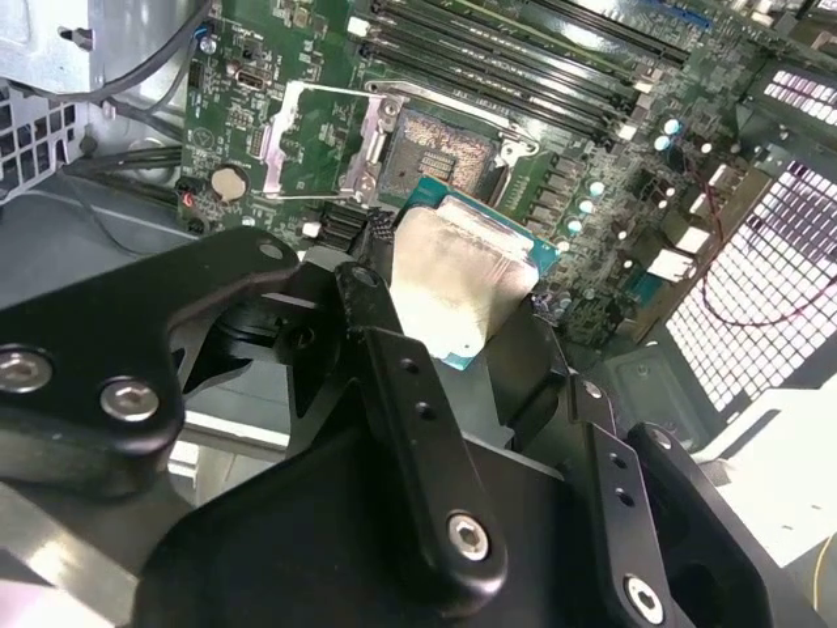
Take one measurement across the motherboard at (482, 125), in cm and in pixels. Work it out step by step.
Actual span: about 29.7 cm
Edges: (202, 43), (726, 196)
Span in the image = sqrt((726 - 202)^2 + (196 - 43)^2) = 546 px
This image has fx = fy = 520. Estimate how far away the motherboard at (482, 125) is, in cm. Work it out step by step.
Depth = focal length * actual span / span in the image = 520 * 29.7 / 546 = 28.3 cm
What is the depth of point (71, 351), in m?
0.062
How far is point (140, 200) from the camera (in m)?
0.334
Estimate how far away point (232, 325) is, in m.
0.101
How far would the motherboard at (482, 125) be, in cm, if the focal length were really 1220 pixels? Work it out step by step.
Depth = focal length * actual span / span in the image = 1220 * 29.7 / 546 = 66.4 cm
